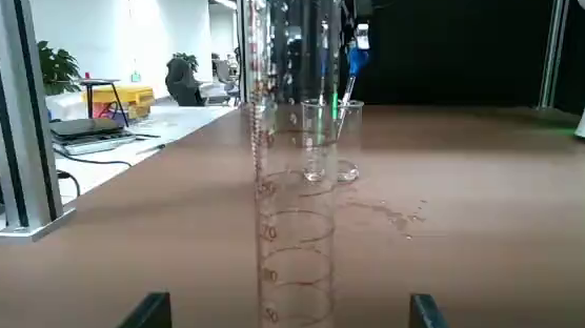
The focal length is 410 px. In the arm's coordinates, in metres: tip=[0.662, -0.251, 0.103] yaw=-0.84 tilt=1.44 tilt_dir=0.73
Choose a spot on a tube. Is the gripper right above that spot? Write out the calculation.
Tube: at (296, 224)
Going straight down, the gripper lands at: (293, 307)
Gap right in the picture ≈ 0.002 m
Gap up in the picture ≈ -0.006 m (measured in the arm's xy plane; from this camera angle, the point appears above the landing spot)
Picture right, in the arm's axes = (cos(yaw), sin(yaw)) = (cos(-0.84), sin(-0.84)) = (0.667, -0.745)
Picture up, in the arm's axes = (-sin(yaw), cos(yaw)) = (0.745, 0.667)
Move = gap right × picture right + gap up × picture up = 0.002 × (0.667, -0.745) + (-0.006) × (0.745, 0.667) = (-0.003, -0.005) m
Goal = tip + move = (0.662, -0.251) + (-0.003, -0.005) = (0.659, -0.256) m
Length of the move = √((-0.003)² + (-0.005)²) = 0.006 m
Lined up (within 0.02 m)? 0.006 < 0.02, so yes
